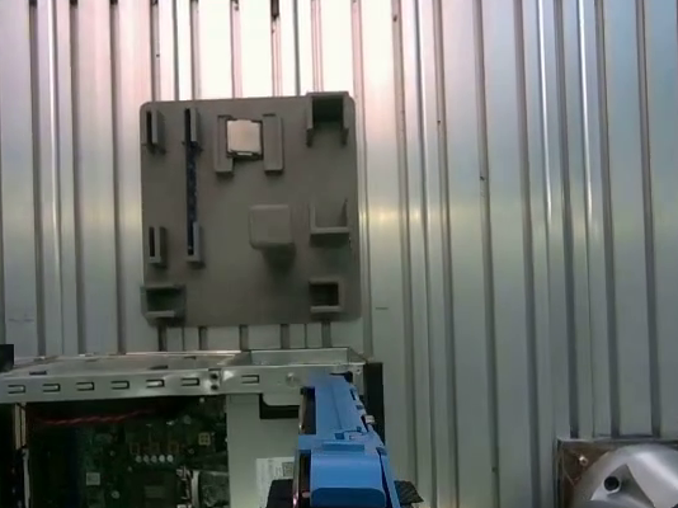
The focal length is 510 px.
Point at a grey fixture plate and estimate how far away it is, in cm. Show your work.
Pixel: (281, 266)
Opposite edges: (245, 99), (252, 324)
Apparent size = √((252 − 245)² + (324 − 99)²) = 225 px
Real size ≈ 21.6 cm
Distance = focal length × real size / apparent size = 510 × 21.6 / 225 = 49.0 cm
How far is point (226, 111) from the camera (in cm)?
48.1
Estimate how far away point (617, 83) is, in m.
0.489
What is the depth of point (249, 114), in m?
0.480
